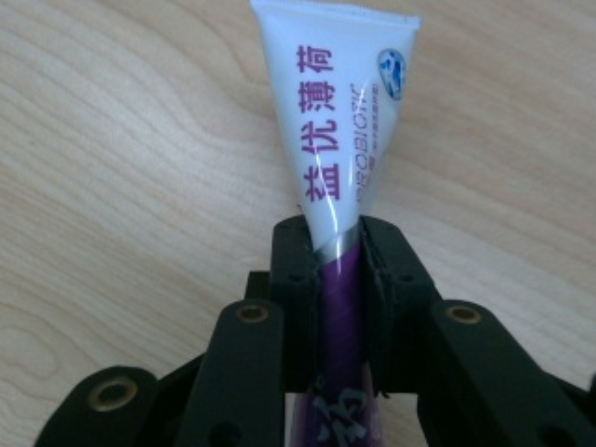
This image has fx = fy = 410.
Taking depth into account, the spot at (244, 257) and the spot at (453, 60) are 10.5 cm apart.
Taking depth into account, the spot at (19, 220) and the spot at (250, 123) are 8.8 cm apart.
Taking depth into account, the spot at (429, 379) and the spot at (313, 51) are 6.9 cm apart.
Seen from the camera, the spot at (19, 220) lies at a depth of 14.1 cm.
The camera is separated from the spot at (425, 28) by 15.2 cm.
The picture puts the spot at (429, 379) at a depth of 7.3 cm.
The spot at (313, 51) appears at a camera distance of 8.6 cm.
The distance from the camera to the spot at (244, 257) is 13.7 cm.
